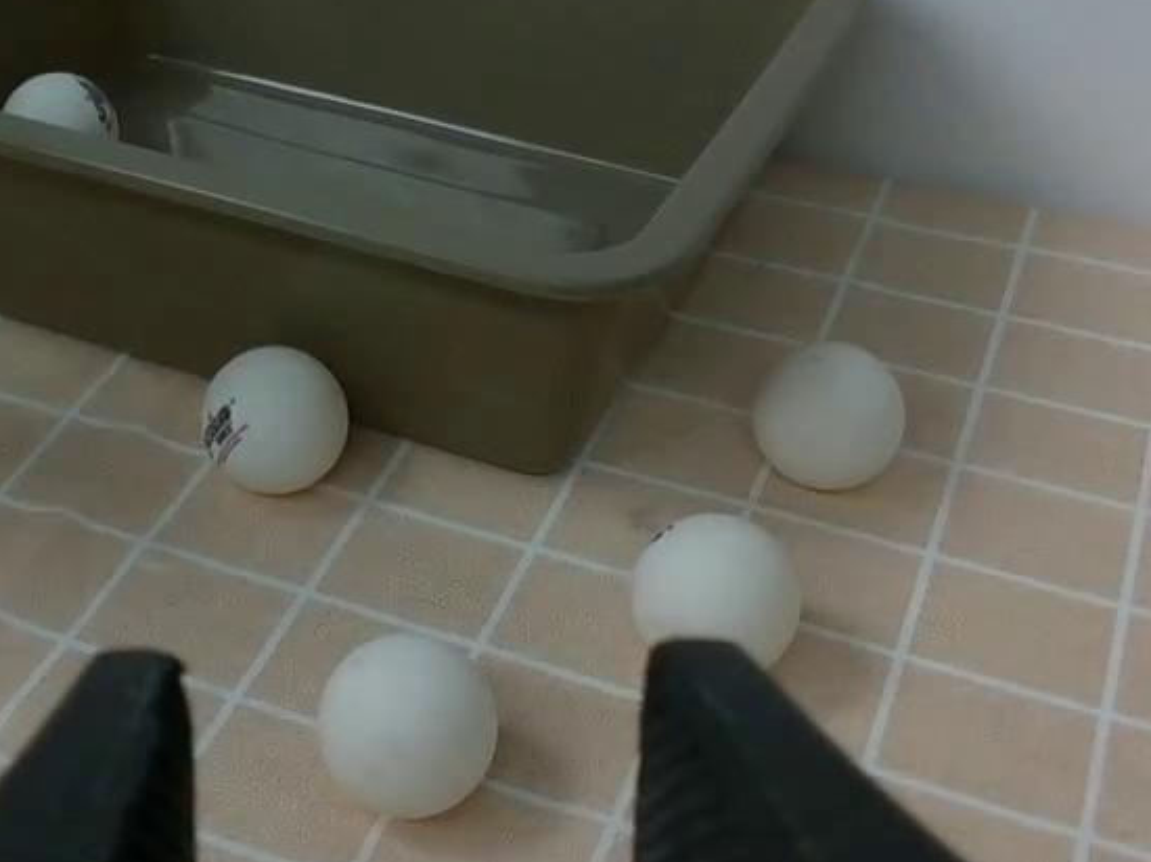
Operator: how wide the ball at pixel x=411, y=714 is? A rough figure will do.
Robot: 40 millimeters
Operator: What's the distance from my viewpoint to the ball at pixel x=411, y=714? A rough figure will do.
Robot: 414 millimeters
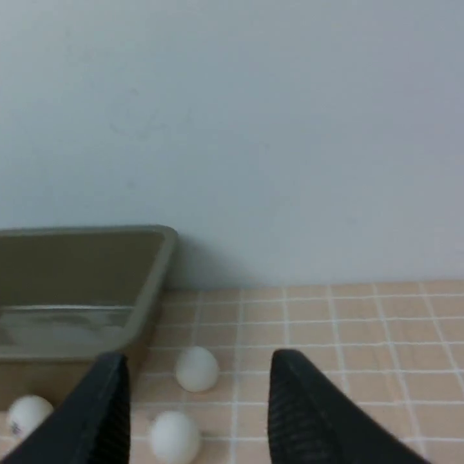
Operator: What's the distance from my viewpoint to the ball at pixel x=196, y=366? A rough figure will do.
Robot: 523 millimeters
